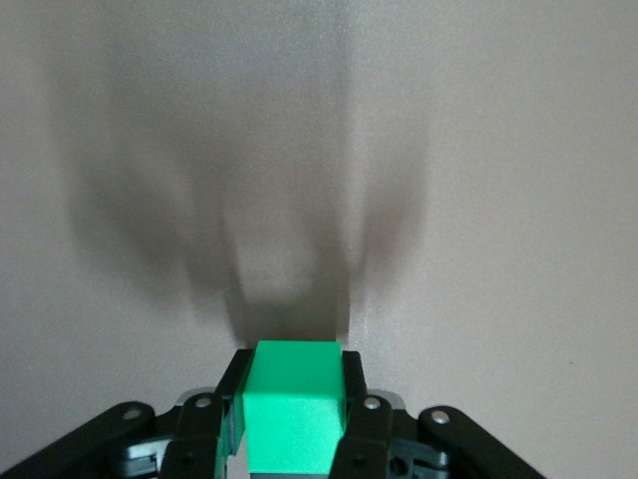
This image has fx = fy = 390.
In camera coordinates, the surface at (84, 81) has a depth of 13.5cm.
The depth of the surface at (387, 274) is 16.0cm.
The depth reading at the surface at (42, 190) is 14.4cm.
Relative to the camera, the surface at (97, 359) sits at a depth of 16.6cm.
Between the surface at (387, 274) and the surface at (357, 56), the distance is 8.4cm.
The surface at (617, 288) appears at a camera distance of 16.5cm.
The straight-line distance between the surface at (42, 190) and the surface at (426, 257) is 15.1cm.
